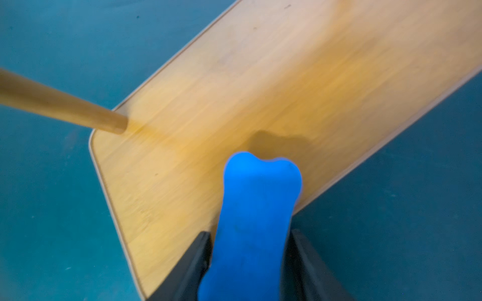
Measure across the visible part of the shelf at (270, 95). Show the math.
Actual size ≈ 14.5 cm
Opposite edges: (214, 22), (336, 181)
Size in pixels = √((336 - 214)² + (181 - 22)²) = 200 px
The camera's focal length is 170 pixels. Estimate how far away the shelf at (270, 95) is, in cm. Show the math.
Distance = focal length × actual size / size in pixels = 170 × 14.5 / 200 = 12.3 cm
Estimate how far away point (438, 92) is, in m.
0.094
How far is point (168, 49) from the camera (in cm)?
15.3
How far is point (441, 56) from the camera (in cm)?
9.6
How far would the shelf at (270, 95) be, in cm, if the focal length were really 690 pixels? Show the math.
Distance = focal length × actual size / size in pixels = 690 × 14.5 / 200 = 50.0 cm
